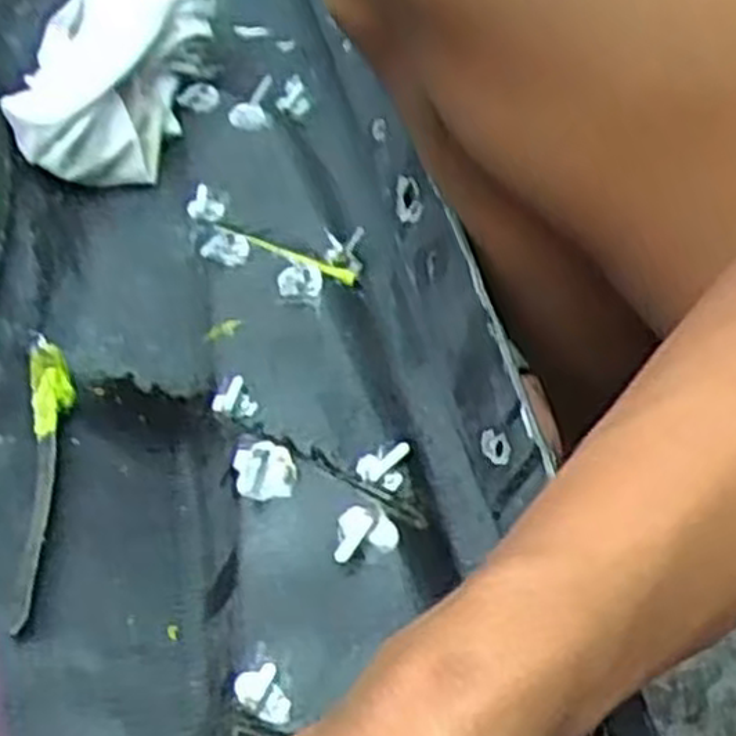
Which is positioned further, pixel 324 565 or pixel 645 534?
pixel 324 565

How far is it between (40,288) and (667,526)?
1.155ft

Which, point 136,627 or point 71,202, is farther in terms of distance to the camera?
point 71,202

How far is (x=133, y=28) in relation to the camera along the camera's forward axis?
1.907ft

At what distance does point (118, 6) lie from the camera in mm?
576

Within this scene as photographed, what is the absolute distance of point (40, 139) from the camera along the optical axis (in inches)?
20.76

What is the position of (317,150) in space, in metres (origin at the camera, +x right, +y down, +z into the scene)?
(-0.028, -0.120, 0.565)

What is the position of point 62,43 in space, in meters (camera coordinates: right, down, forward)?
(-0.173, -0.184, 0.584)

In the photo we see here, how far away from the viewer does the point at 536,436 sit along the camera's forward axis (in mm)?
328

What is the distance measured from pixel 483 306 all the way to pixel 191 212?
0.750ft

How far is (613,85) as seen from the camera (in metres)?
0.31

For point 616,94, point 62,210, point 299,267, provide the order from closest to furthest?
point 616,94, point 299,267, point 62,210

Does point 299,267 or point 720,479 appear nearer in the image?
point 720,479

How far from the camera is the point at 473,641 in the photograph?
0.723ft

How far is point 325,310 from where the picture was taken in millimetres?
453

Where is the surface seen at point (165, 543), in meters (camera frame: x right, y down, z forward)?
(-0.078, 0.067, 0.396)

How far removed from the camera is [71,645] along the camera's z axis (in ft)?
1.17

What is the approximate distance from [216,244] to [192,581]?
170 mm

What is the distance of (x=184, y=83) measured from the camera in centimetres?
58.5

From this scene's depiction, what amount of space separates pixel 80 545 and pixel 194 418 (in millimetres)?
74

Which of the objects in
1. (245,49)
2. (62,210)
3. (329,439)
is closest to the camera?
(329,439)

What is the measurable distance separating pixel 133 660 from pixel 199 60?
373 millimetres

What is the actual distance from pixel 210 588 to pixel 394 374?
0.12 metres
